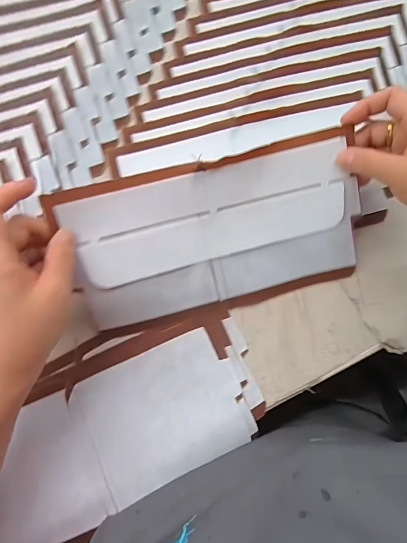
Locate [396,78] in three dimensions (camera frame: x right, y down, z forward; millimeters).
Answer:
(187, -187, 339)

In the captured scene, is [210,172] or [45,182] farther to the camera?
[45,182]

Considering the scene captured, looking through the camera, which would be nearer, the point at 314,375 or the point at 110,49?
the point at 314,375

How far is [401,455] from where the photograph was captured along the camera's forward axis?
205 mm

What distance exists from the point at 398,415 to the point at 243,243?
258mm

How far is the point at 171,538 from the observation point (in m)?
0.21

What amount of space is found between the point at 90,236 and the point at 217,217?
100 millimetres

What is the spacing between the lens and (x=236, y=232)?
0.29m

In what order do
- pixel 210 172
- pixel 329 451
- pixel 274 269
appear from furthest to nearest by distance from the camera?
pixel 274 269
pixel 210 172
pixel 329 451

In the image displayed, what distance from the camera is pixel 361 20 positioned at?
1.132 ft

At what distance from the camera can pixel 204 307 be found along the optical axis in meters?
0.30

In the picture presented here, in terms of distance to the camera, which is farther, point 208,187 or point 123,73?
point 123,73

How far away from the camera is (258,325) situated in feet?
0.99

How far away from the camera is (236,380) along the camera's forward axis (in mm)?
291

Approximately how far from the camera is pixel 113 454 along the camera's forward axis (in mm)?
277

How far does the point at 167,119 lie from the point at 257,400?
261mm

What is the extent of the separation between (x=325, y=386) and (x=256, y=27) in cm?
40.2

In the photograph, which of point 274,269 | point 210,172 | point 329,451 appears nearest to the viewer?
point 329,451

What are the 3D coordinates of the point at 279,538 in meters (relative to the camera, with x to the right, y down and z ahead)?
(0.038, 0.133, 0.176)

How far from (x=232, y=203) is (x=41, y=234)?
0.478ft

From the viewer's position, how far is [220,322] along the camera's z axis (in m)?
0.30

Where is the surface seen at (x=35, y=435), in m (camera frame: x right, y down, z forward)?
(-0.134, 0.131, 0.281)

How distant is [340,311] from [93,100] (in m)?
0.29
